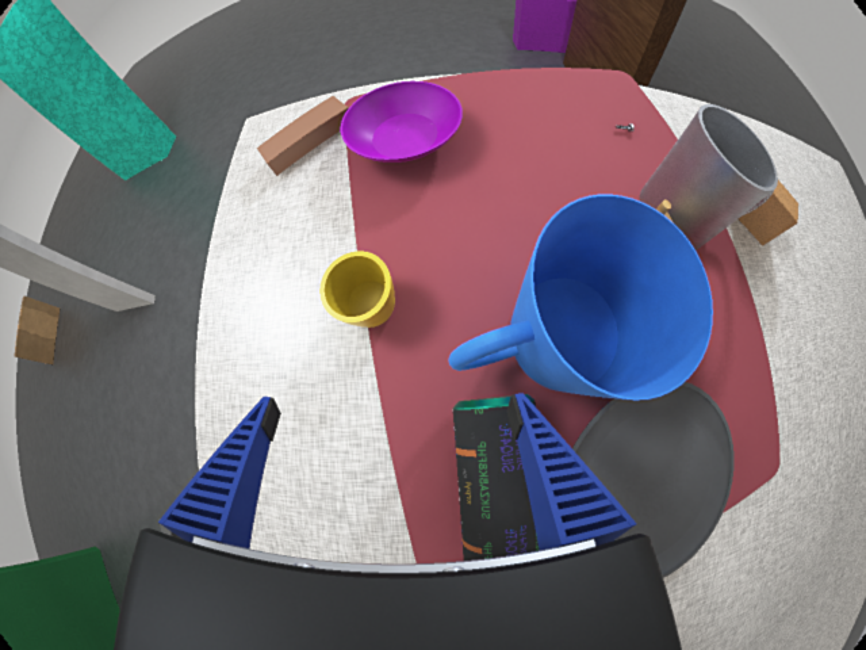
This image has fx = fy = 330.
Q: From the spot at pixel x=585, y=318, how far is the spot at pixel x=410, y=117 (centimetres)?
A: 25.4
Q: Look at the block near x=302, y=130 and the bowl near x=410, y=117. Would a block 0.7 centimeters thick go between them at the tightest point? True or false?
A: True
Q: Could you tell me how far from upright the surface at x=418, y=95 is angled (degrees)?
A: 40
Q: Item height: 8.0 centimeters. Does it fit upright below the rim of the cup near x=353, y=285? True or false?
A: False
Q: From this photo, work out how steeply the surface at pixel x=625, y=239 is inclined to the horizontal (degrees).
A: 87
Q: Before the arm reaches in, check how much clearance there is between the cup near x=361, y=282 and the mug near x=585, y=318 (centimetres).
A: 5.7
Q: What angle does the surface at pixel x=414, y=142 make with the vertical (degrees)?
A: 90
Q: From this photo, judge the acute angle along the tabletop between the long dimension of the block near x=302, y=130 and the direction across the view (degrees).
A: 38
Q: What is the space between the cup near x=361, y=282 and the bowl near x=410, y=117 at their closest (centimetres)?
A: 9.0
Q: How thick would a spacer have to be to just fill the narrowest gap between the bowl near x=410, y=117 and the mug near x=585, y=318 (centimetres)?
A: 13.3
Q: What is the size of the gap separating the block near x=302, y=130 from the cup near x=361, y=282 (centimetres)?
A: 15.9
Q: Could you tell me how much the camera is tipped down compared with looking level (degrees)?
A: 77
